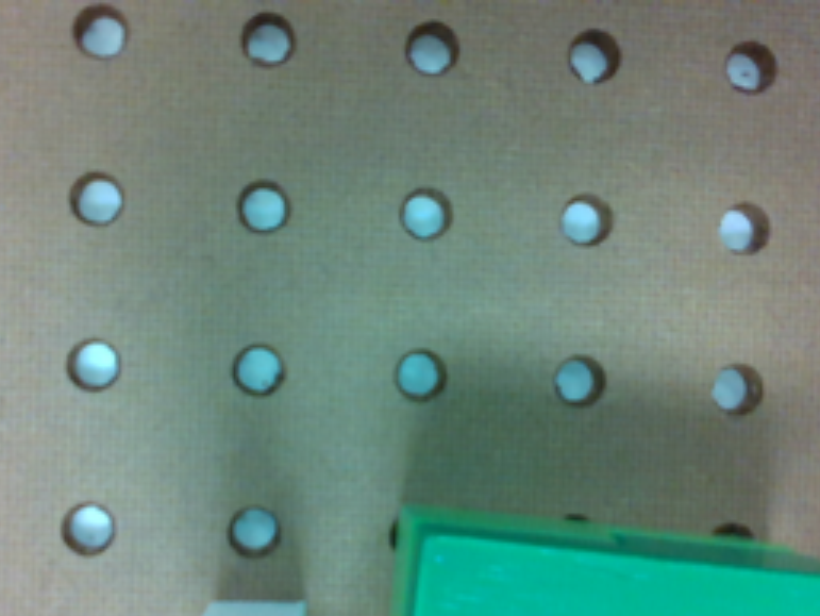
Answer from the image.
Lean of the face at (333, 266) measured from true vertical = 90 degrees
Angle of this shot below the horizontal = 83 degrees
